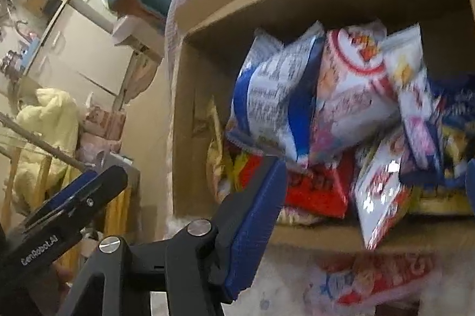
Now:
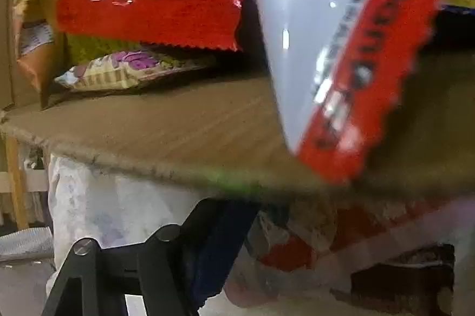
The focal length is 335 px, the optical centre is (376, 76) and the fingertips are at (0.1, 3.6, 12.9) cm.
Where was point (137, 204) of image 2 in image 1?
[262, 279]
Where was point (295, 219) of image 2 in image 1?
[356, 284]
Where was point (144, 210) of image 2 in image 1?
[265, 282]
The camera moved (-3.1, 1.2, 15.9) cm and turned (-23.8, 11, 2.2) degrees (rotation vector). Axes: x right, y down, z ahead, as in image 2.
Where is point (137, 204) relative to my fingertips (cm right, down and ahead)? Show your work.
Same point in image 1: (262, 279)
Lens distortion: too large to triangulate
Depth ≈ 13.8 cm
Right of the camera ≈ -13.0 cm
Down from the camera ≈ 7.0 cm
Offset = (right, down, depth) − fingertips = (-13.0, 7.0, 13.8) − (0.1, 3.6, 12.9) = (-13.1, 3.4, 0.9) cm
Between the fingers? no
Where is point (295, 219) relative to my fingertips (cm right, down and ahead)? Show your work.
Same point in image 1: (356, 284)
Lens distortion: too large to triangulate
Depth ≈ 10.3 cm
Right of the camera ≈ -2.7 cm
Down from the camera ≈ 4.8 cm
Offset = (right, down, depth) − fingertips = (-2.7, 4.8, 10.3) − (0.1, 3.6, 12.9) = (-2.8, 1.2, -2.6) cm
Between the fingers? maybe
